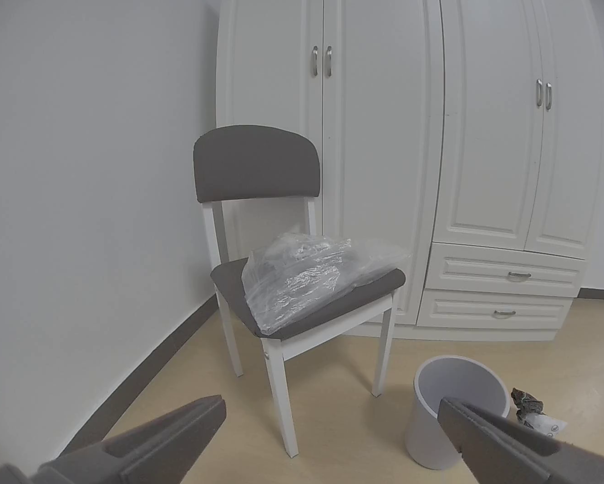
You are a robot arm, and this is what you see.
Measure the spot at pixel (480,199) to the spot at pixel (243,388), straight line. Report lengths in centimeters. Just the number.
106.6
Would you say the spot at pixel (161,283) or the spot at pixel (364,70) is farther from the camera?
spot at pixel (161,283)
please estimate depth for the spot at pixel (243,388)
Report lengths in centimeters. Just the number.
70.7
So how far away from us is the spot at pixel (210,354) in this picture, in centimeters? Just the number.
88.5
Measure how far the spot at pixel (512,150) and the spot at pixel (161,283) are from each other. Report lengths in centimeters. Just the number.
140.5
